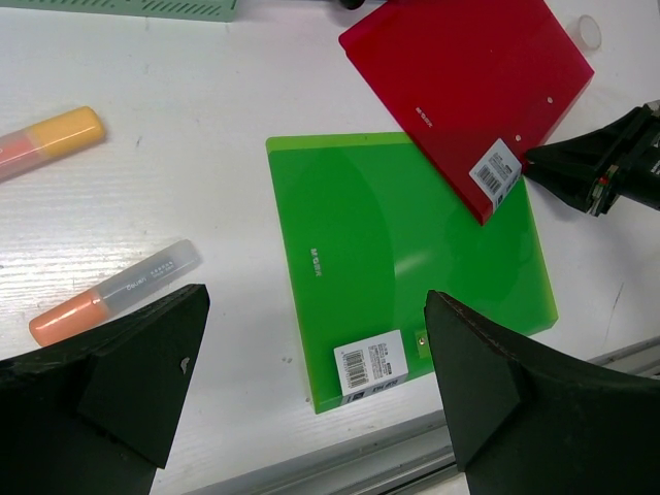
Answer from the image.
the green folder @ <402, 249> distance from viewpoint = 16 inches
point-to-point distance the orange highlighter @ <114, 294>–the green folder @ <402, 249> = 10 inches
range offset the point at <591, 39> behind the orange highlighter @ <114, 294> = 11 inches
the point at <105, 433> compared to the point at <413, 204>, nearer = the point at <105, 433>
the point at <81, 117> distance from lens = 11 inches
